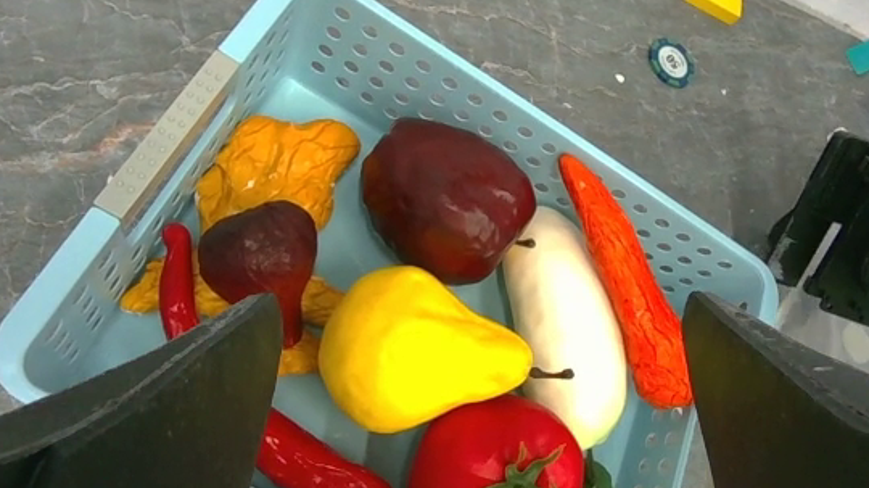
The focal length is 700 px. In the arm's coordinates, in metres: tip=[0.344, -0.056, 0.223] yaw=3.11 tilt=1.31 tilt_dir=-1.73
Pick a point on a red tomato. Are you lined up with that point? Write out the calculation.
Red tomato: pixel (496, 475)
Where the gripper would land if lowered vertically: (299, 422)
Gap right in the picture: about 0.072 m
Gap up in the picture: about -0.026 m
Picture right, in the arm's axes = (cos(yaw), sin(yaw)) = (cos(3.11), sin(3.11)) = (-1.000, 0.032)
Picture up, in the arm's axes = (-sin(yaw), cos(yaw)) = (-0.032, -1.000)
Move = gap right * picture right + gap up * picture up = 0.072 * (-1.000, 0.032) + (-0.026) * (-0.032, -1.000) = (-0.071, 0.028) m
New position = tip + move = (0.344, -0.056) + (-0.071, 0.028) = (0.273, -0.028) m
Distance to move = sqrt((-0.071)^2 + 0.028^2) = 0.076 m
Lined up (within 0.02 m)? 0.076 >= 0.02, so no
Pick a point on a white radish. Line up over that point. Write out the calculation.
White radish: pixel (567, 327)
Where the gripper would land if lowered vertically: (299, 422)
Gap right in the picture: about 0.118 m
Gap up in the picture: about 0.045 m
Picture right, in the arm's axes = (cos(yaw), sin(yaw)) = (cos(3.11), sin(3.11)) = (-1.000, 0.032)
Picture up, in the arm's axes = (-sin(yaw), cos(yaw)) = (-0.032, -1.000)
Move = gap right * picture right + gap up * picture up = 0.118 * (-1.000, 0.032) + 0.045 * (-0.032, -1.000) = (-0.119, -0.041) m
New position = tip + move = (0.344, -0.056) + (-0.119, -0.041) = (0.225, -0.097) m
Distance to move = sqrt((-0.119)^2 + (-0.041)^2) = 0.126 m
Lined up to begin with (within 0.02 m)? 0.126 >= 0.02, so no
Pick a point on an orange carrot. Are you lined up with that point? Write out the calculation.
Orange carrot: pixel (647, 319)
Where the gripper would land if lowered vertically: (299, 422)
Gap right in the picture: about 0.154 m
Gap up in the picture: about 0.048 m
Picture right, in the arm's axes = (cos(yaw), sin(yaw)) = (cos(3.11), sin(3.11)) = (-1.000, 0.032)
Picture up, in the arm's axes = (-sin(yaw), cos(yaw)) = (-0.032, -1.000)
Move = gap right * picture right + gap up * picture up = 0.154 * (-1.000, 0.032) + 0.048 * (-0.032, -1.000) = (-0.156, -0.043) m
New position = tip + move = (0.344, -0.056) + (-0.156, -0.043) = (0.188, -0.099) m
Distance to move = sqrt((-0.156)^2 + (-0.043)^2) = 0.162 m
Lined up (within 0.02 m)? 0.162 >= 0.02, so no
